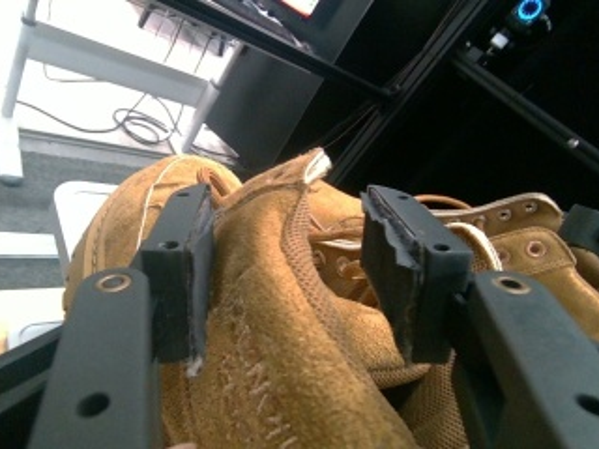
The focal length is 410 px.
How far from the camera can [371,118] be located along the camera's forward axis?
144.9cm

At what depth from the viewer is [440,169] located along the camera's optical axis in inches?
54.26

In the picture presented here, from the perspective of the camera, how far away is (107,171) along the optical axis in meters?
1.537

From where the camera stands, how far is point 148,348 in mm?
58

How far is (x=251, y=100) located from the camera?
183.9cm

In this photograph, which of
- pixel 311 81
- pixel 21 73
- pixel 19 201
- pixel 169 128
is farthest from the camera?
pixel 169 128

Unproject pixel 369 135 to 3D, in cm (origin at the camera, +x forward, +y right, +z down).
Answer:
(143.3, 24.0, -30.8)

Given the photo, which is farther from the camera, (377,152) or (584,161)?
(377,152)

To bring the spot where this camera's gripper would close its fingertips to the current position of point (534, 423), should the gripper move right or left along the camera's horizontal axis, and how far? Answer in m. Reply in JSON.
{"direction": "right", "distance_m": 0.034}

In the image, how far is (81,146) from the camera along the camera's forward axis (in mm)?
1541

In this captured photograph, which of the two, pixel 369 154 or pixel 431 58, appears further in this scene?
pixel 369 154

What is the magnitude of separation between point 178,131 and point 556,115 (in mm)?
1591

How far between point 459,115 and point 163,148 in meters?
1.278

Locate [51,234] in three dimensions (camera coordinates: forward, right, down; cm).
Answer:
(115.9, -74.8, 3.1)

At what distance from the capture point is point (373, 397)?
0.252 ft

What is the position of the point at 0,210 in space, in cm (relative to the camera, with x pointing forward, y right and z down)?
(112.4, -88.5, -4.2)

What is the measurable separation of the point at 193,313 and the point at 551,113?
1.378 metres

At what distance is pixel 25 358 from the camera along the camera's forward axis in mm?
64

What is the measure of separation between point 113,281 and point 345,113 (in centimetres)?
170.8

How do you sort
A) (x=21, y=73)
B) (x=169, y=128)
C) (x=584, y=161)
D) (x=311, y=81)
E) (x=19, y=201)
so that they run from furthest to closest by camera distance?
1. (x=169, y=128)
2. (x=311, y=81)
3. (x=21, y=73)
4. (x=19, y=201)
5. (x=584, y=161)

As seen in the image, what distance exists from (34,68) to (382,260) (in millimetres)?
2139

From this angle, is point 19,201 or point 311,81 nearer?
point 19,201

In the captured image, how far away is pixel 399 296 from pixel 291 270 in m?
0.024

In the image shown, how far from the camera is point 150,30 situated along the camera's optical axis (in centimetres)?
276.3

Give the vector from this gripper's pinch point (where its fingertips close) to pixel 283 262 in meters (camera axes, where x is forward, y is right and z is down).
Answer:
(-0.015, 0.001, 0.013)

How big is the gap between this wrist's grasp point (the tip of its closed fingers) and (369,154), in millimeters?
1388

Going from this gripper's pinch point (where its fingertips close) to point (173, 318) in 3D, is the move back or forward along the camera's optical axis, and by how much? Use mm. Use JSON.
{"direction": "back", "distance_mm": 27}
